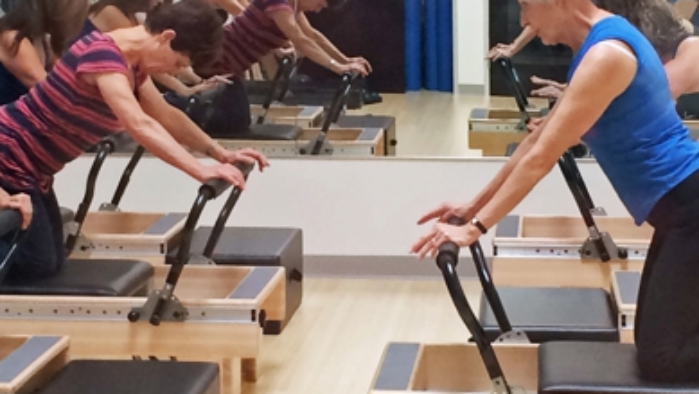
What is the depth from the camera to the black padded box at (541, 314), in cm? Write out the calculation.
Edge pixels: (479, 314), (616, 314)
Physical size across the line of sight ≈ 37.5 cm
Apparent size = 616 − 479 = 137 px
Focal length ≈ 1450 px
Depth = focal length × physical size ÷ apparent size = 1450 × 37.5 ÷ 137 = 396.9 cm
